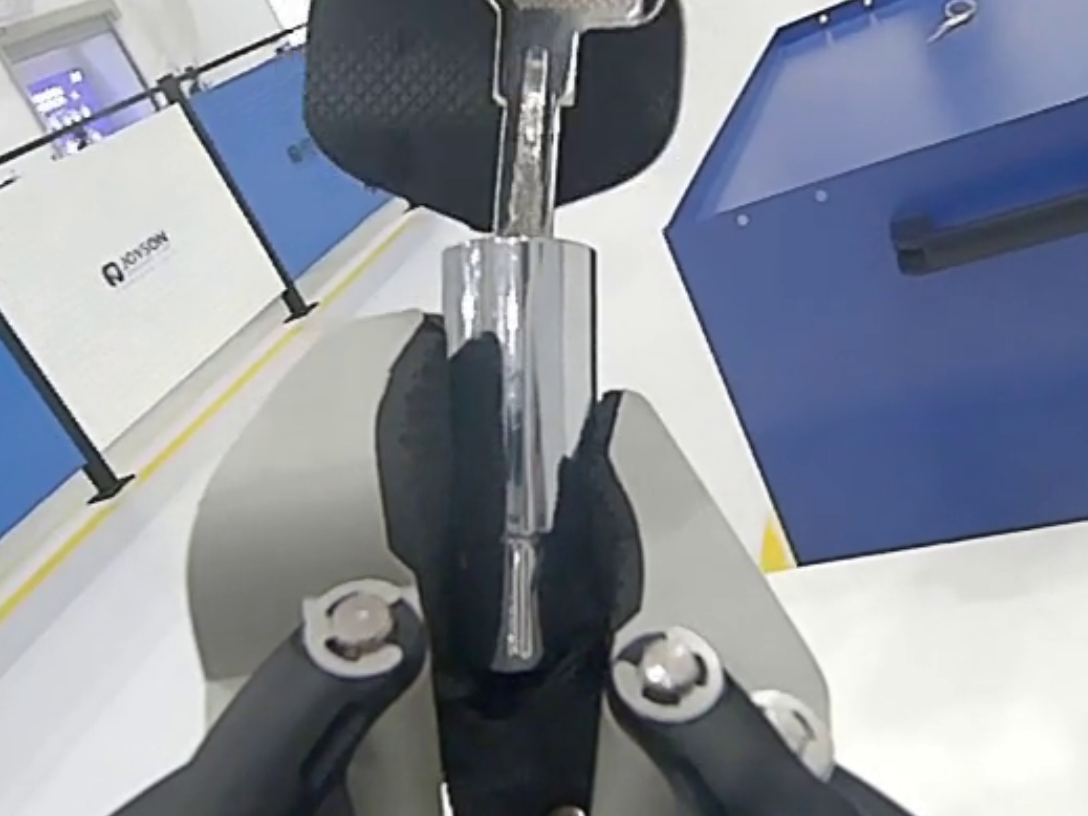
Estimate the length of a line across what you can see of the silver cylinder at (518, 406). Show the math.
Physical span ~ 5.1 cm
Edge pixels: (518, 238), (518, 670)
Apparent span = 670 - 238 = 432 px
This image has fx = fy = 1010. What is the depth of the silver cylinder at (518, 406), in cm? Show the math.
Distance from the camera = focal length * physical span / apparent span = 1010 * 5.1 / 432 = 11.9 cm
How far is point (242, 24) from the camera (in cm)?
646.9
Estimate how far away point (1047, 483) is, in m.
0.632
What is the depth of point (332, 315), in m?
4.477
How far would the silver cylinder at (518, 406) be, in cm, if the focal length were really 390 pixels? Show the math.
Distance from the camera = focal length * physical span / apparent span = 390 * 5.1 / 432 = 4.6 cm
